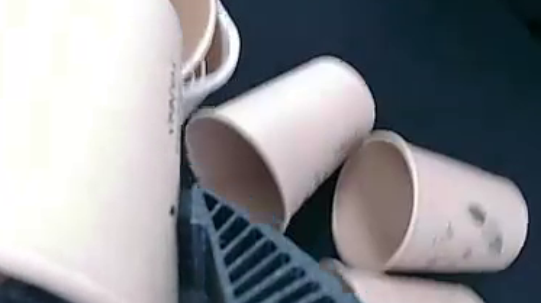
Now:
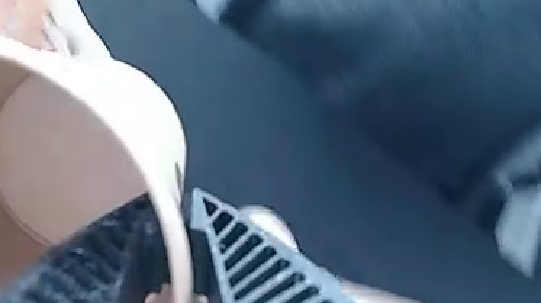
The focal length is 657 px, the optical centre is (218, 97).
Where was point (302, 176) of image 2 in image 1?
[379, 11]
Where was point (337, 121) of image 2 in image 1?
out of view
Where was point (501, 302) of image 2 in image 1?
out of view
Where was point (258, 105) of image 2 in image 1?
out of view
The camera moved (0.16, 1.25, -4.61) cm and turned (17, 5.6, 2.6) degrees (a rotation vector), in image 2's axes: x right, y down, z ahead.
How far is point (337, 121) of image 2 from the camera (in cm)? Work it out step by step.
Same point in image 1: out of view, so can't triangulate
Estimated depth ≈ 52.7 cm
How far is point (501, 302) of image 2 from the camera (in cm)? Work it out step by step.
Same point in image 1: out of view, so can't triangulate
Estimated depth ≈ 47.4 cm
